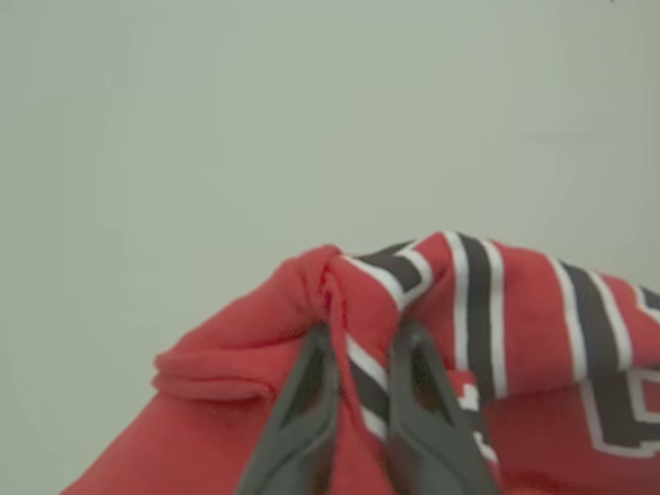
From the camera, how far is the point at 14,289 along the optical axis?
37.3cm

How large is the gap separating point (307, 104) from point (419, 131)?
3.70 inches

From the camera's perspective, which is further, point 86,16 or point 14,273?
point 86,16

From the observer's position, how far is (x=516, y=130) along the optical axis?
51.3 centimetres

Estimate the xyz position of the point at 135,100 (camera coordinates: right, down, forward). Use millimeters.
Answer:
(-138, -104, 437)

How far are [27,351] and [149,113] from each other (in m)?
0.19

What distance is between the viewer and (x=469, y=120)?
0.50 m

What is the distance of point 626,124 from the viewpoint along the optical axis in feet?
1.77

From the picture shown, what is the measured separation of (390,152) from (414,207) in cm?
4.8

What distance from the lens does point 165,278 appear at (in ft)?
1.39

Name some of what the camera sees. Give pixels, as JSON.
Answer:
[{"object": "garment", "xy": [575, 440]}]

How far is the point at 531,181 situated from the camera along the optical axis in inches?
20.17

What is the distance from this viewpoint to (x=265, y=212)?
1.482 ft

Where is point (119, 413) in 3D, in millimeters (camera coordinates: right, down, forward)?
(-142, 112, 390)

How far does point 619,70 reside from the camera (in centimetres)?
54.1

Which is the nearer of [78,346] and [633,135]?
[78,346]

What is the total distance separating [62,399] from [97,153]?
0.562 ft
